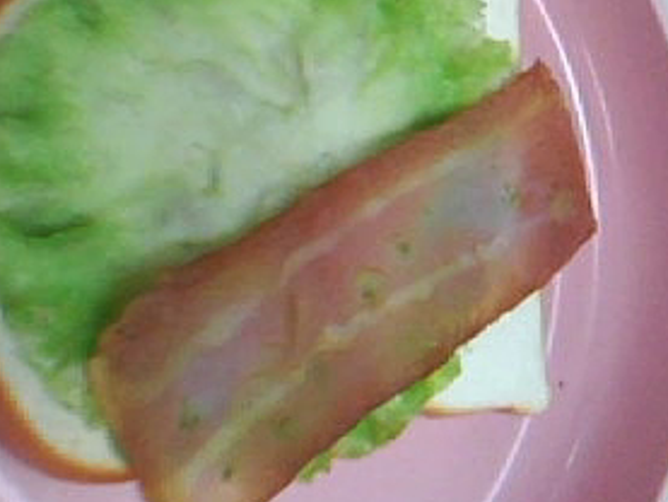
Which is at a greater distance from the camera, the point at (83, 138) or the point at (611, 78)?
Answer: the point at (611, 78)
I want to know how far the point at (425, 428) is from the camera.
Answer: approx. 28.1 cm
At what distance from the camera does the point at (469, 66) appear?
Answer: approx. 24.8 cm
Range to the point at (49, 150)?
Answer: approx. 19.9 cm
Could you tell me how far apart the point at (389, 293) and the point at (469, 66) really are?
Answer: approx. 5.1 cm
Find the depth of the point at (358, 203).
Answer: approx. 23.4 cm
